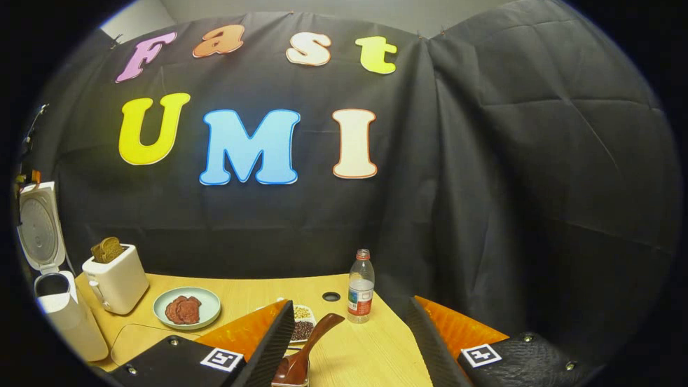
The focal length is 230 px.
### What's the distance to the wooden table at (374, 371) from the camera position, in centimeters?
28.1 cm

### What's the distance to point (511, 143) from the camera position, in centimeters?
56.1 cm

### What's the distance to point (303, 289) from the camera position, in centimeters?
59.7 cm

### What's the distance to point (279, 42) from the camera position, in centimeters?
72.9 cm

